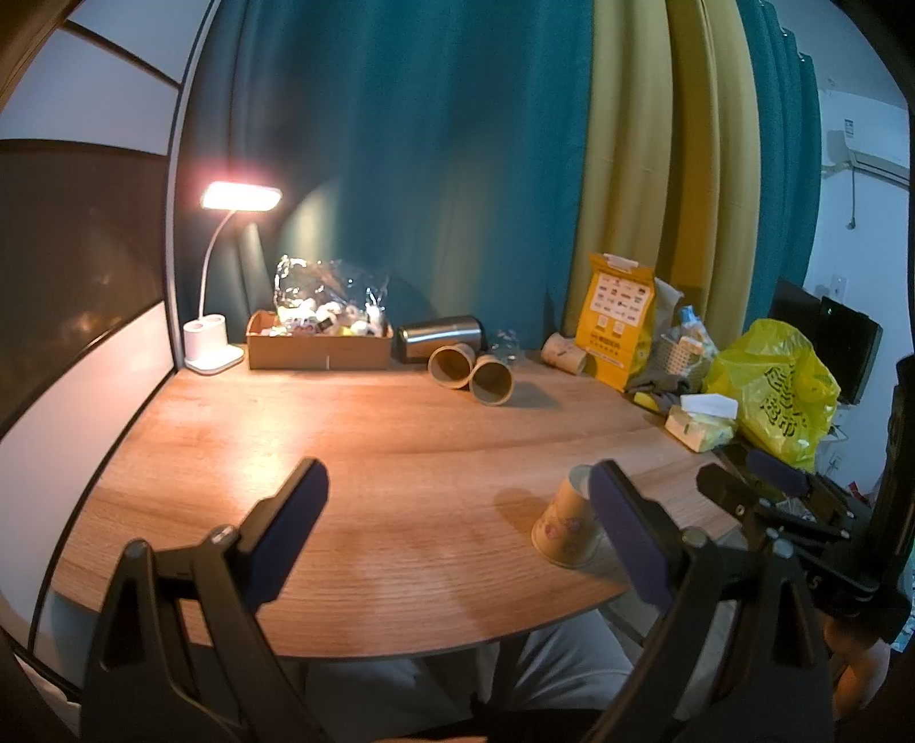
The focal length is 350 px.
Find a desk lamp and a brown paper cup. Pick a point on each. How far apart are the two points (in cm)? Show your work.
Desk lamp: at (207, 352), depth ≈ 50.6 cm
Brown paper cup: at (490, 378), depth ≈ 57.4 cm
Offset in the image plane ≈ 49.1 cm
Depth offset = 57.4 - 50.6 = 6.8 cm
Total distance = sqrt(offset in the image plane^2 + depth offset^2) = sqrt(49.1^2 + 6.8^2) = 49.6 cm
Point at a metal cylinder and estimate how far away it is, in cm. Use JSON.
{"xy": [417, 342], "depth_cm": 63.5}
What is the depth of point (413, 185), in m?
0.591
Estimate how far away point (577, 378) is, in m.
0.704
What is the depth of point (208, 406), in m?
0.417
